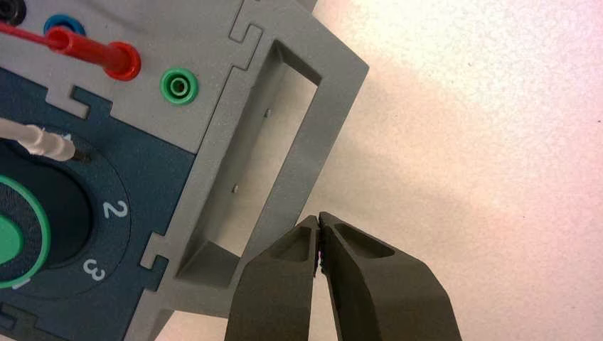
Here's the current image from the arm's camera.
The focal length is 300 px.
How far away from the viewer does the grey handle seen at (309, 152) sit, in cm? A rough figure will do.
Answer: ~13cm.
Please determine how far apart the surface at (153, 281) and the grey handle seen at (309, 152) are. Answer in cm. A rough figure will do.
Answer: ~9cm.
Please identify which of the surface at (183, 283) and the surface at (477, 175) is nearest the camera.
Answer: The surface at (183, 283).
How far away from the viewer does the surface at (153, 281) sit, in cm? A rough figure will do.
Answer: ~13cm.
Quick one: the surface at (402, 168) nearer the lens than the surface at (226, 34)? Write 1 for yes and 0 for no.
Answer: 0
